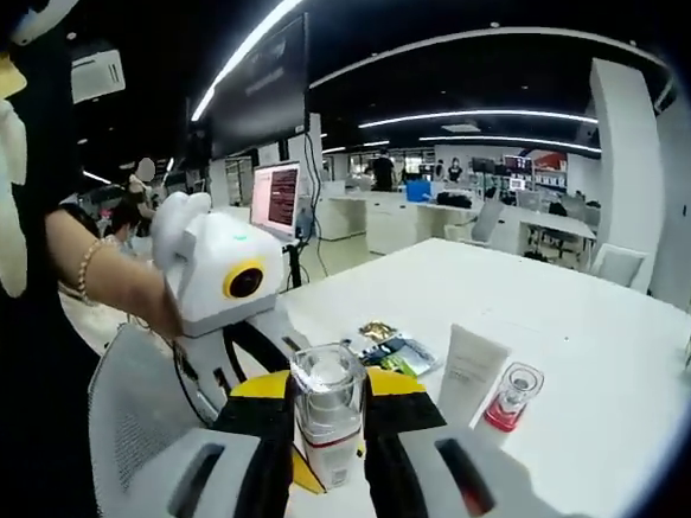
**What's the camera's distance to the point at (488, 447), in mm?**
46 mm.

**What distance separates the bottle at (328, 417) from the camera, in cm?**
Looks like 9.1 cm.

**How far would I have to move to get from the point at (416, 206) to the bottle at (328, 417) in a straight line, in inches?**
It comes to 108.7 in.

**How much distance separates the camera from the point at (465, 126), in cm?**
453.9 cm.

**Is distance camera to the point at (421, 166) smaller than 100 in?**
No

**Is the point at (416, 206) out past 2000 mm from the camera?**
Yes

